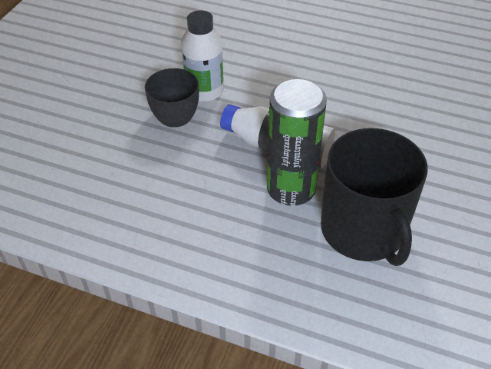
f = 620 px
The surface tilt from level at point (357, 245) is 88°.
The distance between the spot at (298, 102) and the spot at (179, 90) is 0.234 meters.
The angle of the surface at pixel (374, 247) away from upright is 2°.
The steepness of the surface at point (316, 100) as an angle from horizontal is 1°.
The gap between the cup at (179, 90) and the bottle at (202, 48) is 0.006 meters.
